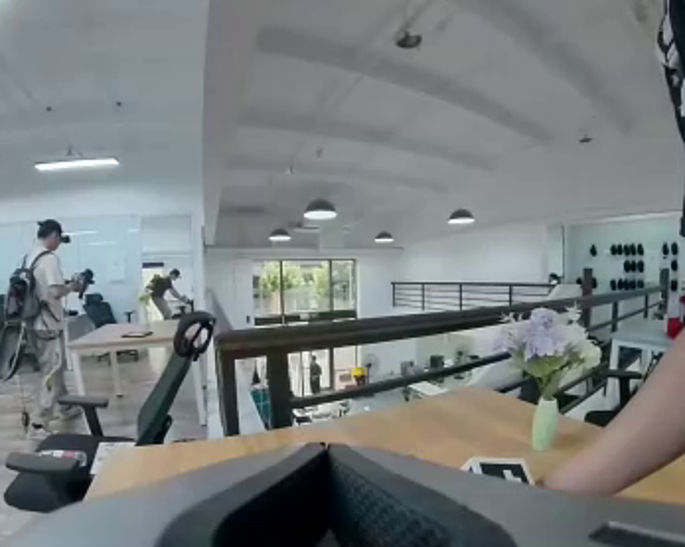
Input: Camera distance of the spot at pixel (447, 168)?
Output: 5.94 meters
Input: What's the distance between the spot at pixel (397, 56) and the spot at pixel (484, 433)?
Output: 3.81 meters
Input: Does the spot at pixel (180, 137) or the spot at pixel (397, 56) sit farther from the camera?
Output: the spot at pixel (180, 137)
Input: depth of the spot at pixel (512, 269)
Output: 5.60 meters
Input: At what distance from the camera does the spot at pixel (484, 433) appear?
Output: 0.68 meters
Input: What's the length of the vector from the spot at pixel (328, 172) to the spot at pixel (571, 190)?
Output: 4.43 meters
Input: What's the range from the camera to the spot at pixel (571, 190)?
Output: 4.37 meters
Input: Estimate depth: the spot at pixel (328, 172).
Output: 5.85 meters
